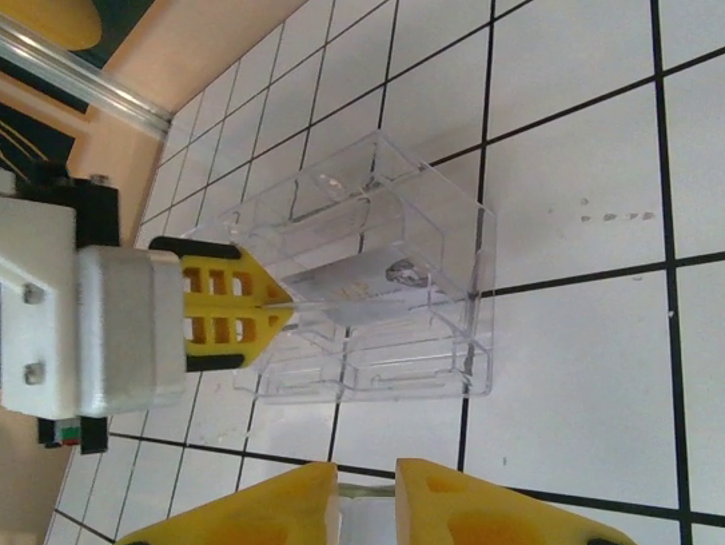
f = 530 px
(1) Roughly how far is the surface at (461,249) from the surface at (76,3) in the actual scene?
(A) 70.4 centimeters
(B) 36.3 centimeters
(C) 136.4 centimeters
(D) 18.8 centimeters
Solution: (A)
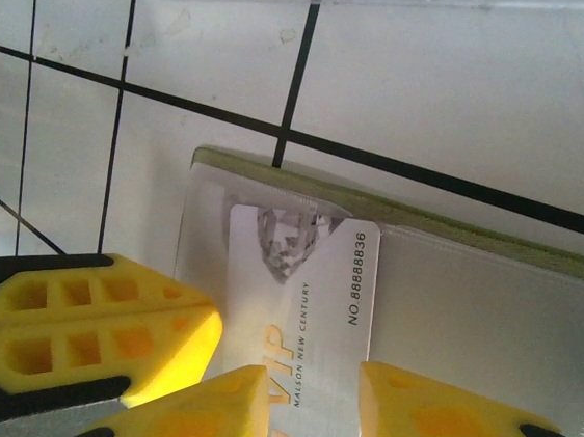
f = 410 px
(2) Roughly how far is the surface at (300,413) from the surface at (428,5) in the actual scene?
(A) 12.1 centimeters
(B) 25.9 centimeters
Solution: (A)
